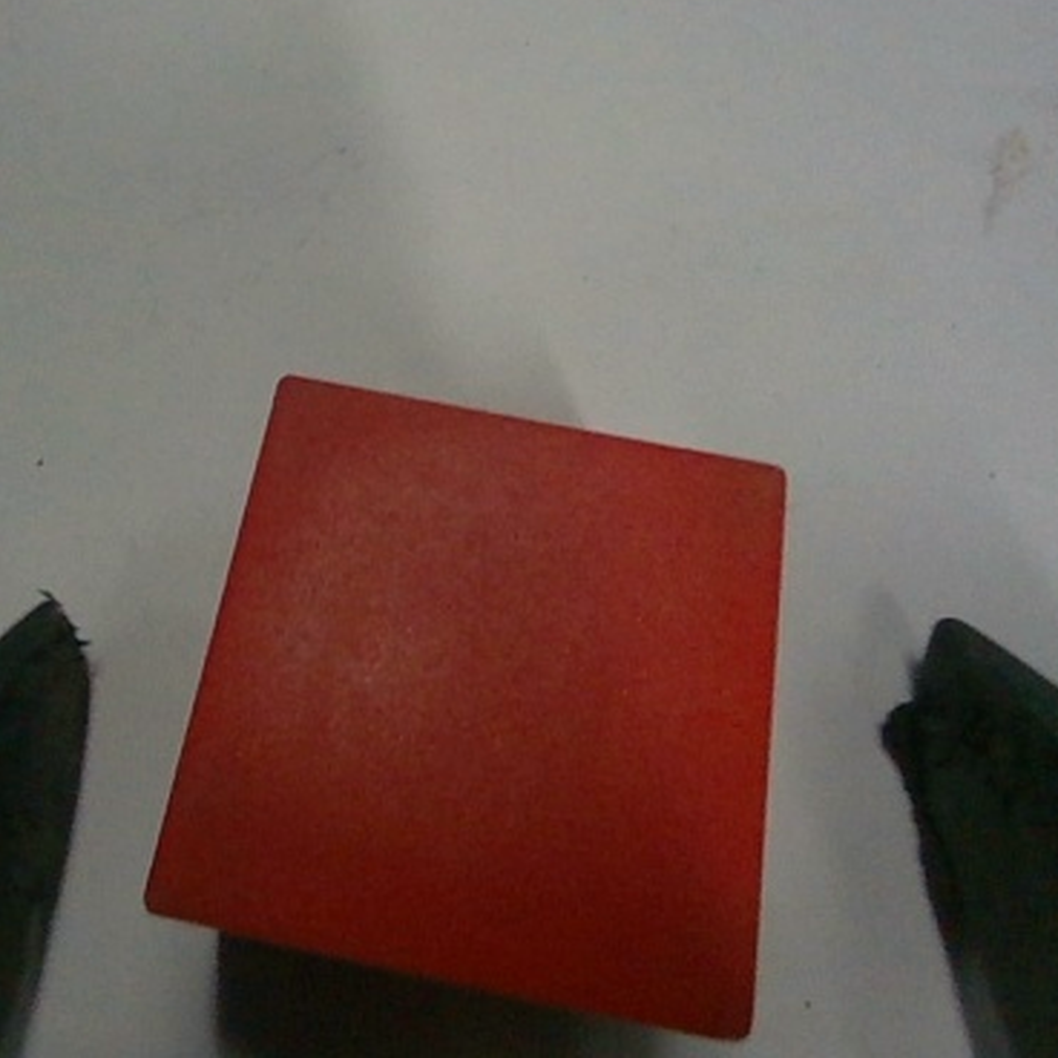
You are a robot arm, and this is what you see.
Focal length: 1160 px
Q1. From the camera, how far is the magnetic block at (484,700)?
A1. approximately 3.1 in

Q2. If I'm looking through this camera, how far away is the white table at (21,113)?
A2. approximately 5.4 in

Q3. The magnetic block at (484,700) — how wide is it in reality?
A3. approximately 1.5 in

